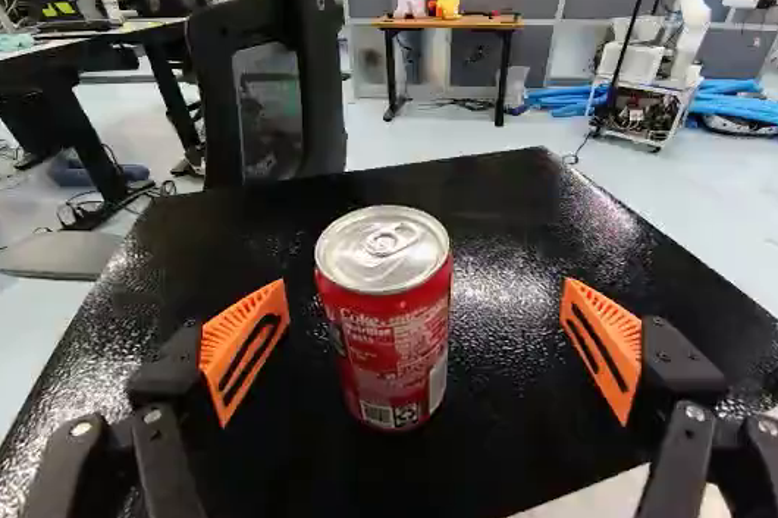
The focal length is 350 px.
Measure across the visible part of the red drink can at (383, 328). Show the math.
Actual span ≈ 11.1 cm
Edges: (383, 206), (383, 430)
Apparent span = 430 − 206 = 224 px
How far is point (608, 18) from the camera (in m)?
2.713
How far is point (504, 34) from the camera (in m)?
2.534
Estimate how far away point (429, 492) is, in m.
0.159
